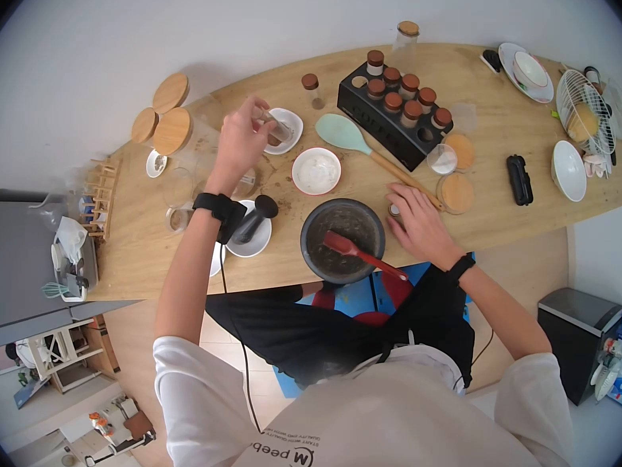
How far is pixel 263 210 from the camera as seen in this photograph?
431 mm

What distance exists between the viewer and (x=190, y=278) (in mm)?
278

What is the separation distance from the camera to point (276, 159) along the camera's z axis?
49.8 centimetres

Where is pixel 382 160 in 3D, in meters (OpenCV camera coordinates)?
(0.137, -0.141, 0.443)

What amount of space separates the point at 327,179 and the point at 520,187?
43.6 centimetres

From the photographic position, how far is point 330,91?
1.552ft

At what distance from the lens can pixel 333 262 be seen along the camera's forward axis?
420 millimetres

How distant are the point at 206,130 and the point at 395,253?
50.6 cm

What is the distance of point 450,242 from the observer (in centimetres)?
39.9

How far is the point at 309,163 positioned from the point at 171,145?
0.888 feet

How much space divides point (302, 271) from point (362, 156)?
0.852 ft

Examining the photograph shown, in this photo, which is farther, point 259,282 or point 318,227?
point 259,282

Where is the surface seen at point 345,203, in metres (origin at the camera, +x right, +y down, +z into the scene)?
(0.054, -0.047, 0.381)

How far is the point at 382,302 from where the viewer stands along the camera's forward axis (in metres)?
0.967

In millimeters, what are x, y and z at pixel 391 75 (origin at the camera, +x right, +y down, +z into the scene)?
(139, -278, 347)

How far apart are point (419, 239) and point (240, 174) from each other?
12.23 inches

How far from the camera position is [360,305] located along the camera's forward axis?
3.259ft

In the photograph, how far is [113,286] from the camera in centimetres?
61.3

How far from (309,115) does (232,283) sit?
0.396 m
